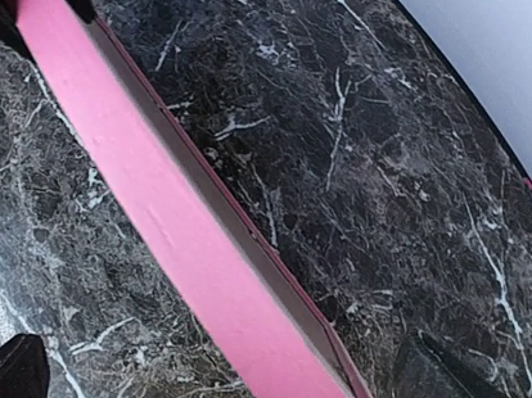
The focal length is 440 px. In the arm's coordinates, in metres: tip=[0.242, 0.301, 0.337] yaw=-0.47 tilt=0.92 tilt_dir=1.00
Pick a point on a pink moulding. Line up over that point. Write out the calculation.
Pink moulding: pixel (275, 338)
Spot straight below the gripper: (214, 362)
Offset right in the image ≈ 0.015 m
Offset up in the image ≈ 0.005 m
Image right, in the arm's axes = (cos(yaw), sin(yaw)) = (cos(-0.47), sin(-0.47)) = (0.892, -0.453)
Image up, in the arm's axes = (-sin(yaw), cos(yaw)) = (0.453, 0.892)
Move = offset right × image right + offset up × image up = 0.015 × (0.892, -0.453) + 0.005 × (0.453, 0.892) = (0.016, -0.002) m
New position = tip + move = (0.242, 0.301) + (0.016, -0.002) = (0.258, 0.299) m
Length of the move = √(0.016² + (-0.002)²) = 0.016 m
Lined up before the move (within 0.02 m)? 0.016 < 0.02, so yes
